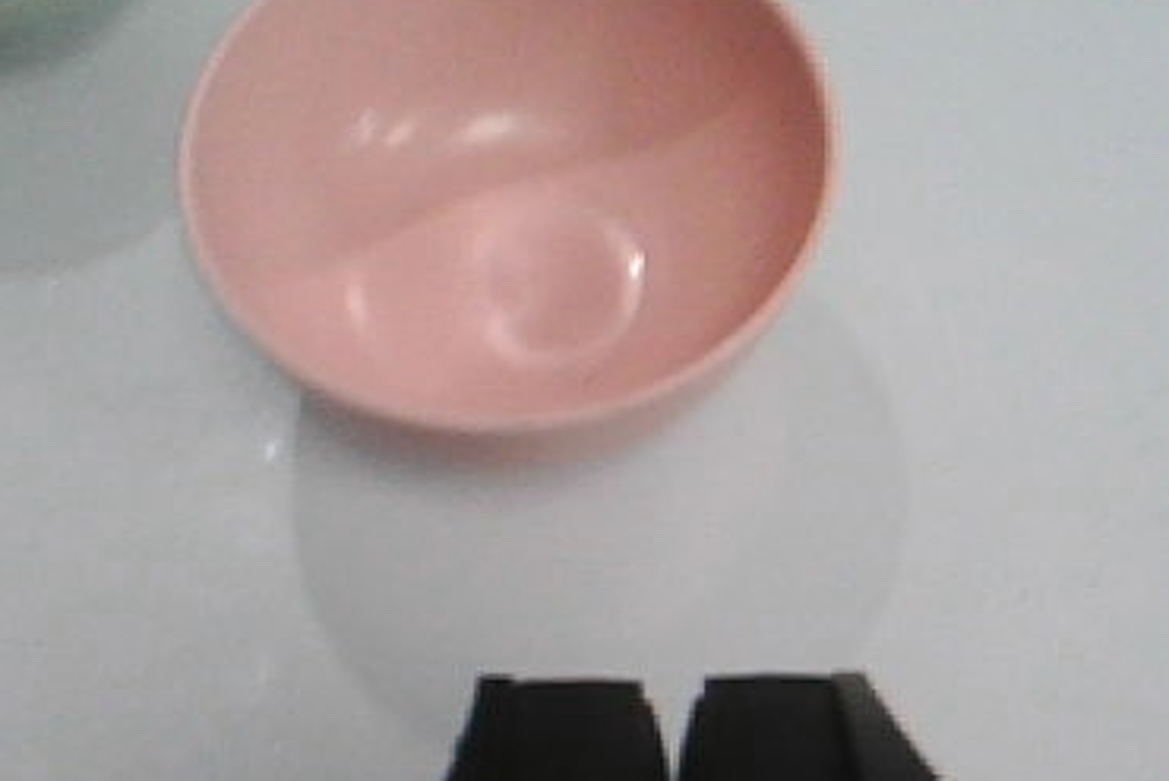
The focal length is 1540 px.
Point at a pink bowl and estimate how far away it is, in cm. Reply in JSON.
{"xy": [510, 143], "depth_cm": 37.9}
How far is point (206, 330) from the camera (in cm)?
36.3
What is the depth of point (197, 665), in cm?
32.2
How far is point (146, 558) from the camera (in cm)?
33.4
